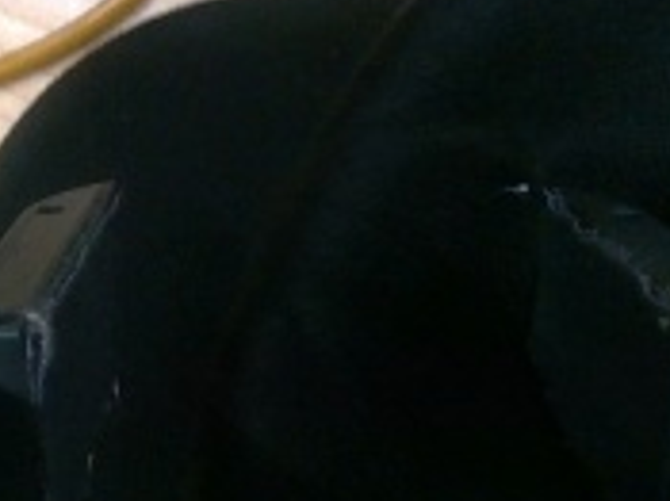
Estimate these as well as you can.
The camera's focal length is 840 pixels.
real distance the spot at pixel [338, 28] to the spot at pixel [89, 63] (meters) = 0.05
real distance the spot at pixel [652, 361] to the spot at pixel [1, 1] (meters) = 0.15
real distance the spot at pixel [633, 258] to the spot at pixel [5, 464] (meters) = 0.06
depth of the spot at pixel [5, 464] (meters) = 0.07
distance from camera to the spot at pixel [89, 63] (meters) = 0.17
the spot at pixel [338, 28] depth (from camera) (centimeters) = 17
